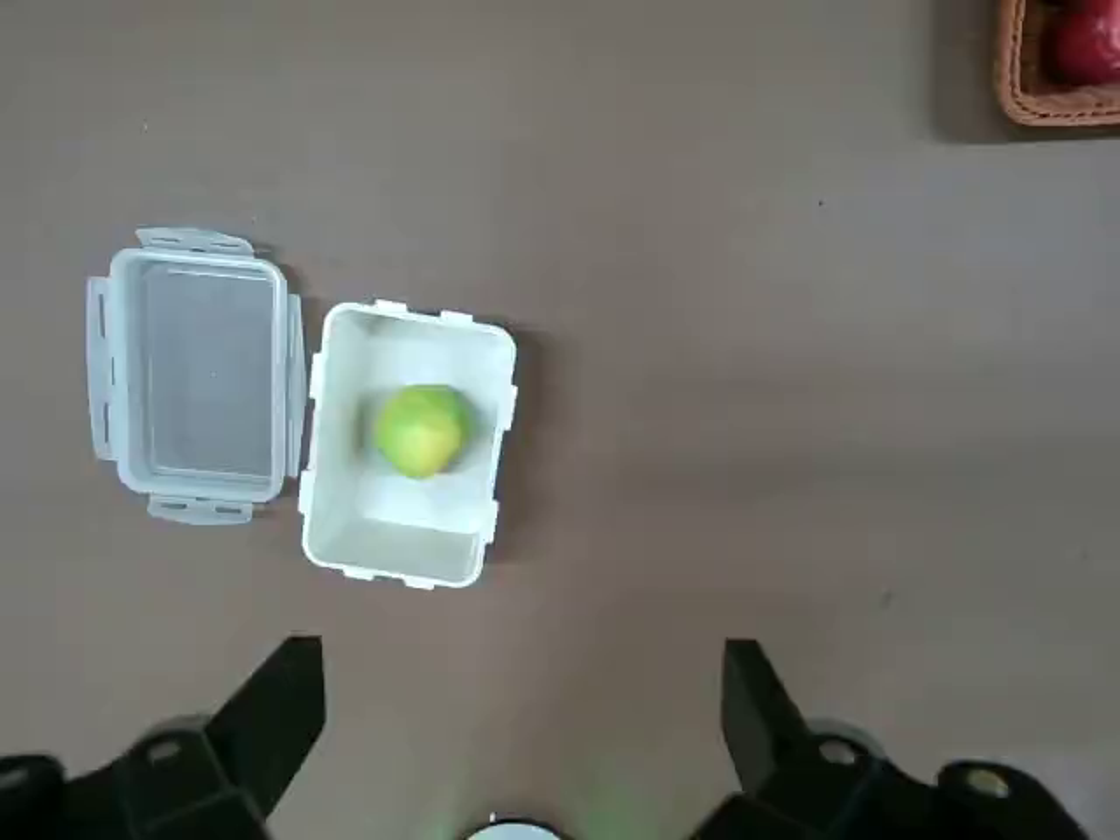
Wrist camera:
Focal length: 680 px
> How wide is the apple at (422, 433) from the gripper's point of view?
About 8.5 centimeters.
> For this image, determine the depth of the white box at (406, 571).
About 57.0 centimeters.
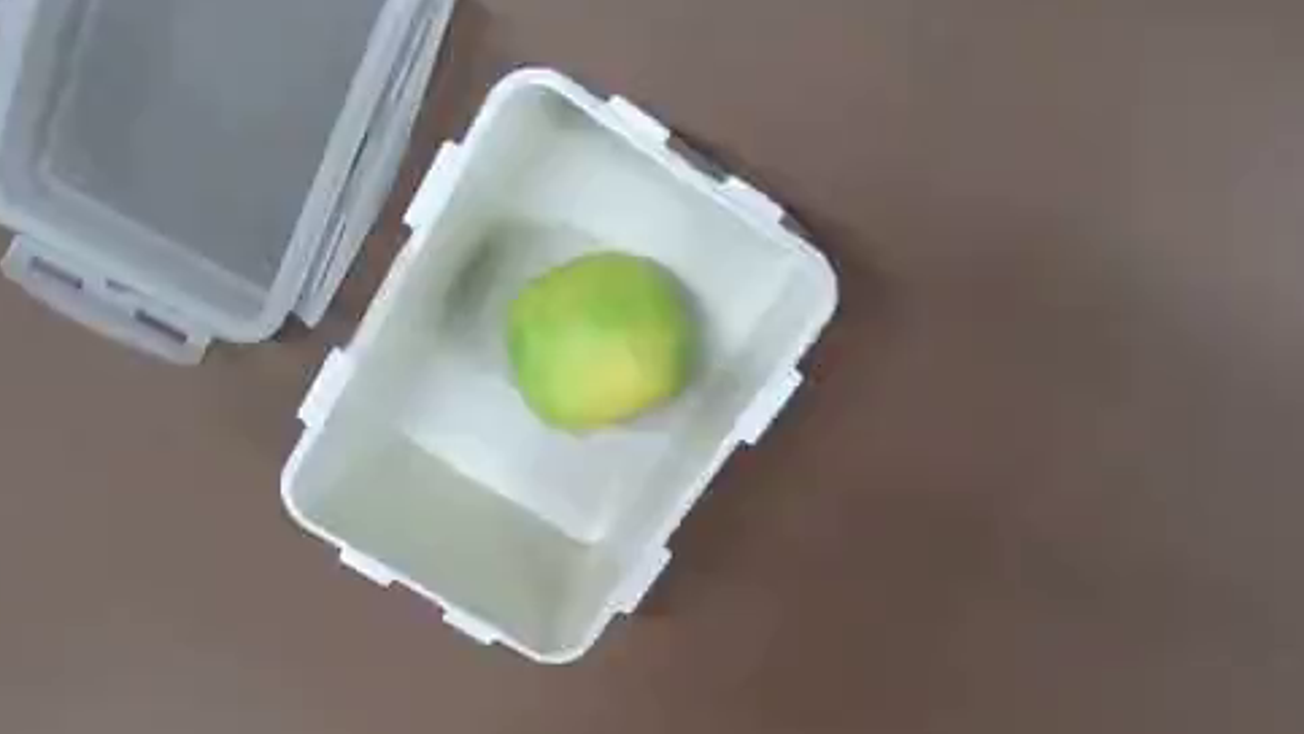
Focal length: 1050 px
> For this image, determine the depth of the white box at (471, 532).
About 50.7 centimeters.
